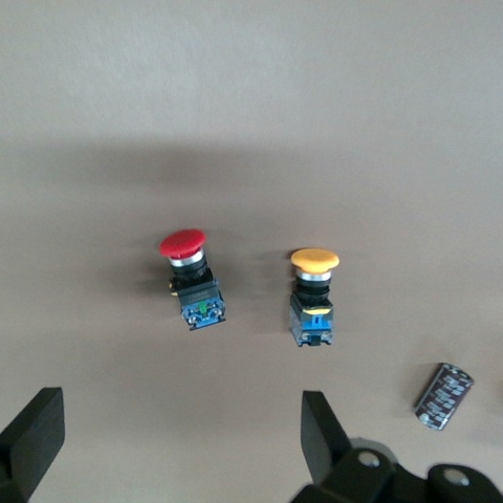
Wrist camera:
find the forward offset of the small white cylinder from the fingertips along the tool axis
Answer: No small white cylinder in view, so I can't say.
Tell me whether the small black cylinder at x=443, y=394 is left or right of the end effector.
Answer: right
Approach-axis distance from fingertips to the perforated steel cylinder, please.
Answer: This photo doesn't show any perforated steel cylinder.
